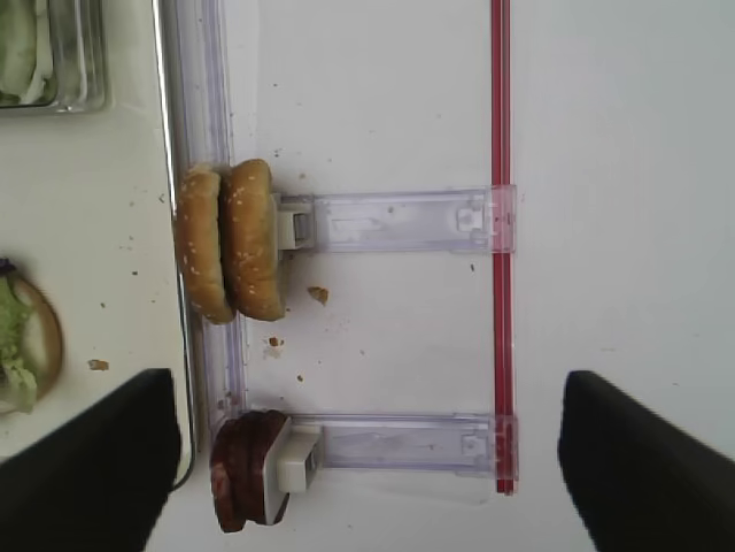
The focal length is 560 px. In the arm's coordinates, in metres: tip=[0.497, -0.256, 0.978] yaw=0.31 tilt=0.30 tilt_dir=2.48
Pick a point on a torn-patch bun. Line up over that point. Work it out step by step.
Torn-patch bun: pixel (198, 201)
Where the gripper would land: (429, 266)
Offset right in the image ≈ -0.098 m
Offset up in the image ≈ 0.040 m
Image right, in the arm's axes = (cos(yaw), sin(yaw)) = (cos(0.31), sin(0.31)) = (0.952, 0.305)
Image up, in the arm's axes = (-sin(yaw), cos(yaw)) = (-0.305, 0.952)
Move = offset right * image right + offset up * image up = -0.098 * (0.952, 0.305) + 0.040 * (-0.305, 0.952) = (-0.105, 0.008) m
Target = tip + move = (0.497, -0.256) + (-0.105, 0.008) = (0.392, -0.248) m
Distance to move = sqrt((-0.105)^2 + 0.008^2) = 0.105 m
Lined up before moving (within 0.02 m)? 0.105 >= 0.02, so no
